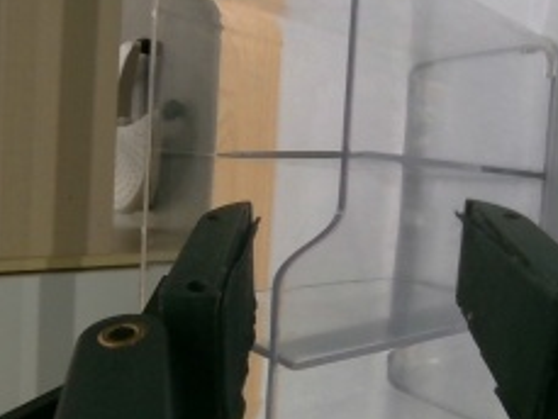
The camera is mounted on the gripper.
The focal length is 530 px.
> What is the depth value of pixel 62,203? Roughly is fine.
124cm
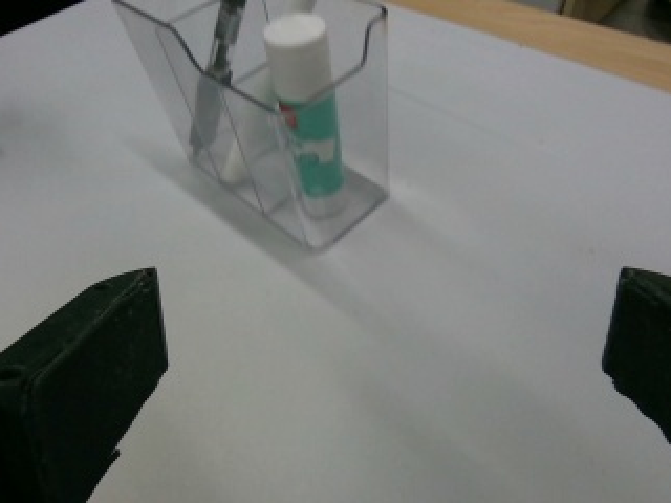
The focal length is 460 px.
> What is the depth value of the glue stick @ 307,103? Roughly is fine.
17cm
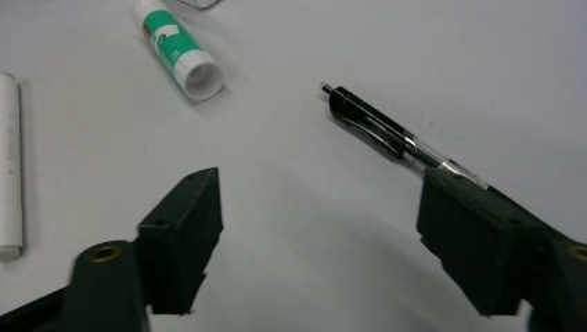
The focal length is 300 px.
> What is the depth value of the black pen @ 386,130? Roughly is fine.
15cm
